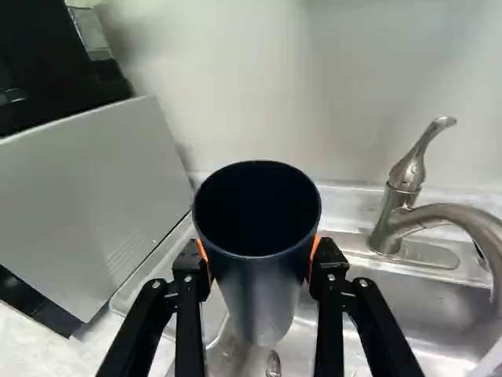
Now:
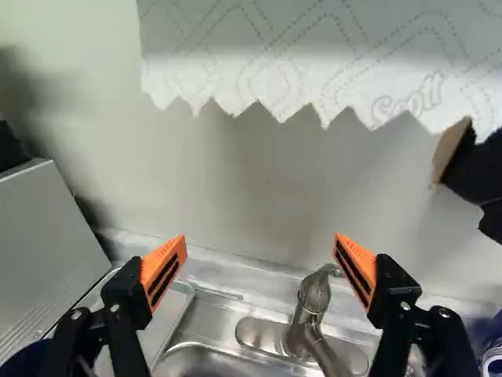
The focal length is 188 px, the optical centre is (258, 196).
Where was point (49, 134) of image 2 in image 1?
[141, 84]
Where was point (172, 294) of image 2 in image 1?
hidden
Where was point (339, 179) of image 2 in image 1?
[424, 63]
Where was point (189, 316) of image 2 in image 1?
hidden
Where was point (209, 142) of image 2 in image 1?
[289, 52]
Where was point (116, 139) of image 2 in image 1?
[201, 73]
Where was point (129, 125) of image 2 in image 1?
[213, 54]
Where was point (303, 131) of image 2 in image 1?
[387, 15]
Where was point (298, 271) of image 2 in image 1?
[373, 185]
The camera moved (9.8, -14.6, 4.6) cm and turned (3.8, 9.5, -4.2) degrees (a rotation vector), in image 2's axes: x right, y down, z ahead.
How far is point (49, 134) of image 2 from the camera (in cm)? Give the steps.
In image 1: (141, 84)
Lens distortion: too large to triangulate
Depth ≈ 38.8 cm
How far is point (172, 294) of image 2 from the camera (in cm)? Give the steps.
In image 1: hidden, so can't triangulate
Depth ≈ 45.5 cm
